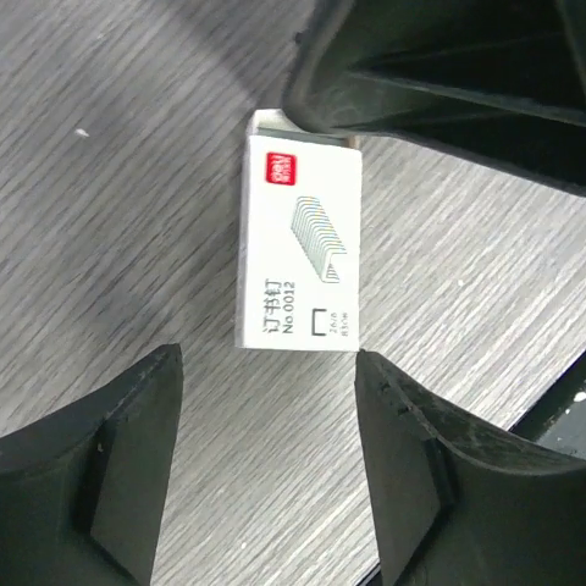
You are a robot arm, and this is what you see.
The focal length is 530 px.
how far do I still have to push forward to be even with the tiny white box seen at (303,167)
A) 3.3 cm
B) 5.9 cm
A
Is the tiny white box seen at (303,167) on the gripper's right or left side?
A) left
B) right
B
